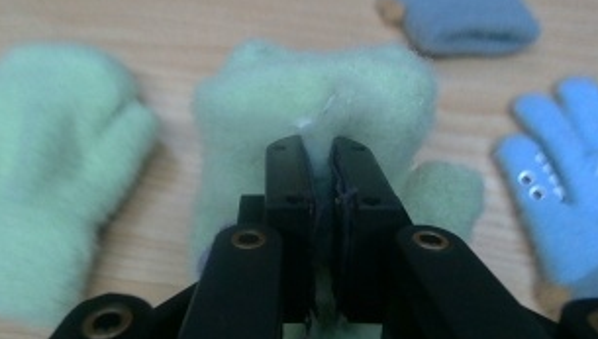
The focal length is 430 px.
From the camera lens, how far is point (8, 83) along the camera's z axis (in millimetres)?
165

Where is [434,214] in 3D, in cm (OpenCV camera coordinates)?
(4.4, 1.5, 14.4)

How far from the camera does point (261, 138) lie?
0.404ft

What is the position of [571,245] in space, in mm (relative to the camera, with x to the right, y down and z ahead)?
(97, 27, 159)

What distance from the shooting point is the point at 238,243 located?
2.78 inches

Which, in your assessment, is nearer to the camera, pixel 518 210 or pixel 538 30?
pixel 518 210

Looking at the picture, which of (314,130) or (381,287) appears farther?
(314,130)

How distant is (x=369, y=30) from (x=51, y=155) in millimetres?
158

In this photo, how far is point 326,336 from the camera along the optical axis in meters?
0.090

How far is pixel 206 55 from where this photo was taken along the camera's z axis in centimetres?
20.7

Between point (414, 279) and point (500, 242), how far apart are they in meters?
0.121

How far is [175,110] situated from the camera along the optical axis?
0.192 m

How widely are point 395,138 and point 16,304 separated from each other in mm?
135

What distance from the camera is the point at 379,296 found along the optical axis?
0.080 meters

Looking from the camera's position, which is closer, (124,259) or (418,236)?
(418,236)

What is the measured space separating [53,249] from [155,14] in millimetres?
135

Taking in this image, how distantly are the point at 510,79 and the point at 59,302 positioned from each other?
0.211 meters

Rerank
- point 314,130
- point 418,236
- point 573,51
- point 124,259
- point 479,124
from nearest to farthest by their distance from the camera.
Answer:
1. point 418,236
2. point 314,130
3. point 124,259
4. point 479,124
5. point 573,51

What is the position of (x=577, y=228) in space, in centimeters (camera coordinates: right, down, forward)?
(10.1, 2.1, 16.2)

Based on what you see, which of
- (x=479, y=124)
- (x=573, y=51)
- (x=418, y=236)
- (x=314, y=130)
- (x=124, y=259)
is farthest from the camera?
(x=573, y=51)

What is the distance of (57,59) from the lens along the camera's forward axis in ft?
0.546

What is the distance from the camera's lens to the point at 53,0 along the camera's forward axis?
0.220 m

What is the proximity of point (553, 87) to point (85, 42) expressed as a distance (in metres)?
0.229
